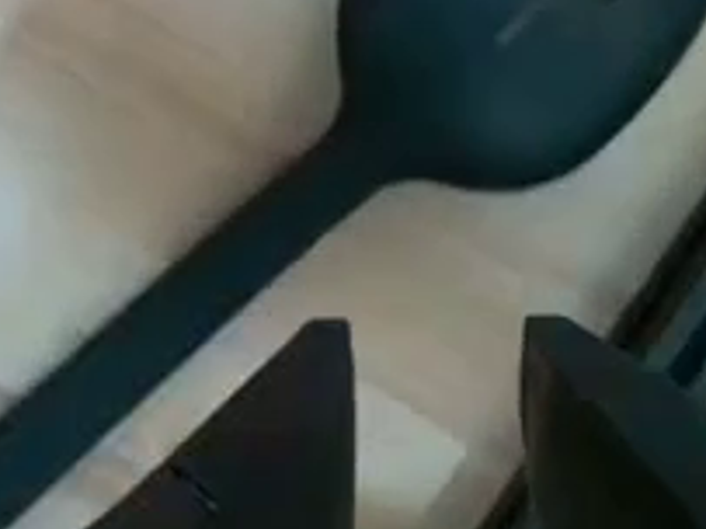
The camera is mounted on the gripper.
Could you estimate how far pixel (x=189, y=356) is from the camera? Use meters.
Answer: I'd say 0.250 m.
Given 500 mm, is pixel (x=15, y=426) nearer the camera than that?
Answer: yes
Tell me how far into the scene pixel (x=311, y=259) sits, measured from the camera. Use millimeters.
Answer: I'd say 249 mm.
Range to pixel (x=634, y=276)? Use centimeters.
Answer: The depth is 25.6 cm.
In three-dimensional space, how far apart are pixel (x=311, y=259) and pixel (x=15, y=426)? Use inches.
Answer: 2.9 in or so.
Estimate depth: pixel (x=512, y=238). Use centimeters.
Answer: I'd say 25.2 cm.
